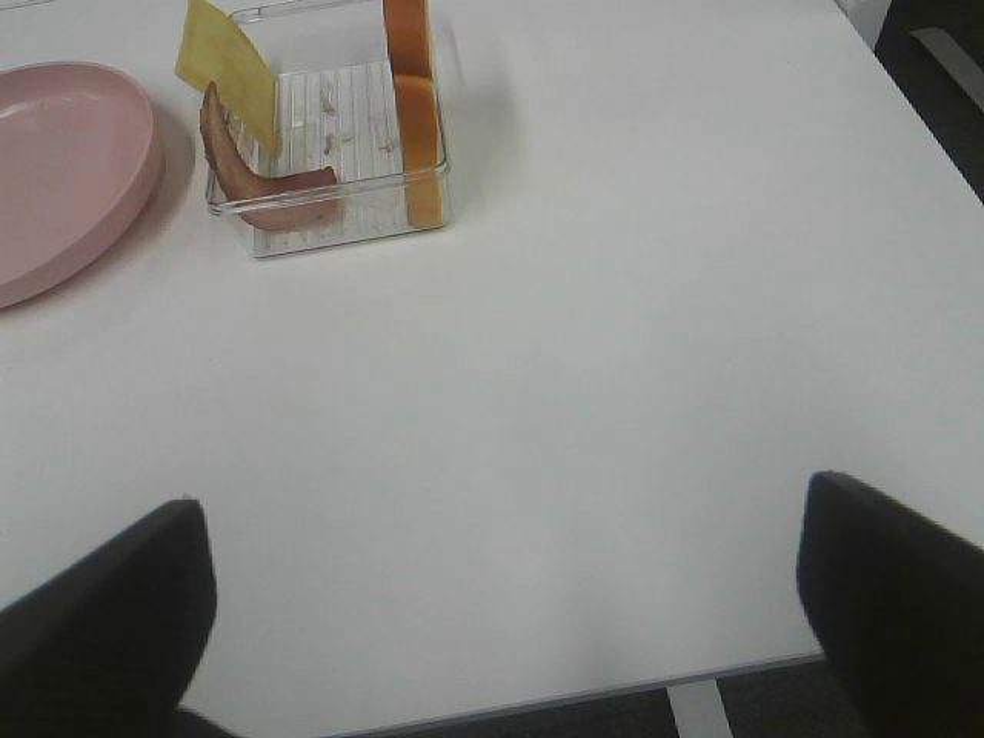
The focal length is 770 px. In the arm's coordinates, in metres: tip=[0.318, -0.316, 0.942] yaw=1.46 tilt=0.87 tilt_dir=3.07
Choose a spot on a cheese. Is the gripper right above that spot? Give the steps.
Cheese: at (229, 63)
Where the gripper would land: (503, 678)
Error right in the image ≈ -0.165 m
Error up in the image ≈ 0.349 m
Image right, in the arm's axes = (cos(yaw), sin(yaw)) = (cos(1.46), sin(1.46)) = (0.111, 0.994)
Image up, in the arm's axes = (-sin(yaw), cos(yaw)) = (-0.994, 0.111)
Move = error right × image right + error up × image up = -0.165 × (0.111, 0.994) + 0.349 × (-0.994, 0.111) = (-0.365, -0.125) m
Goal = tip + move = (0.318, -0.316) + (-0.365, -0.125) = (-0.047, -0.441) m
Length of the move = √((-0.365)² + (-0.125)²) = 0.386 m
Lined up (within 0.02 m)? 0.386 ≥ 0.02, so no
